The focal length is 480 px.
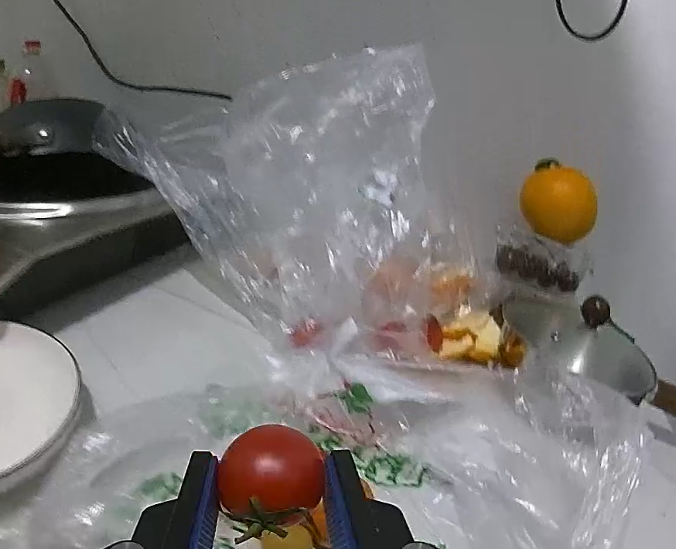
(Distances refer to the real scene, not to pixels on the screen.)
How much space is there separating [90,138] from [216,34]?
0.28 m

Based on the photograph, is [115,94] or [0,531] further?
[115,94]

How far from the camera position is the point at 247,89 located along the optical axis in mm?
343

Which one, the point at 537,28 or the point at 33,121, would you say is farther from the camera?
the point at 537,28

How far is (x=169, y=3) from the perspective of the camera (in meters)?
0.65

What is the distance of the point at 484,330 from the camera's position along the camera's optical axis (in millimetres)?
491

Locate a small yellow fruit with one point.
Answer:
(286,543)

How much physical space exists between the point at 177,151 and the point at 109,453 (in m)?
0.36

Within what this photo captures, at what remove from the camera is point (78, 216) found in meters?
0.39

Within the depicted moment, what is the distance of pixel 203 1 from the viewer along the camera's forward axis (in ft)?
2.11

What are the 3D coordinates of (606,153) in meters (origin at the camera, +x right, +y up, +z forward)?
(0.382, 0.180, 0.584)

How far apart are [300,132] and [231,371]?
201 millimetres

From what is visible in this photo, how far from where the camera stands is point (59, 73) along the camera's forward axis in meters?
0.72

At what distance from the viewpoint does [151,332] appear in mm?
388

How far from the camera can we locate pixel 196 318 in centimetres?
42.7

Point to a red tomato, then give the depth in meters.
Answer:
(271, 466), 0.106 meters

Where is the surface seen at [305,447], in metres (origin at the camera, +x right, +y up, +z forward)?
(-0.007, -0.043, 0.113)

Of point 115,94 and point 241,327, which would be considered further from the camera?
point 115,94

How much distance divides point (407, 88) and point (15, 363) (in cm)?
38.8
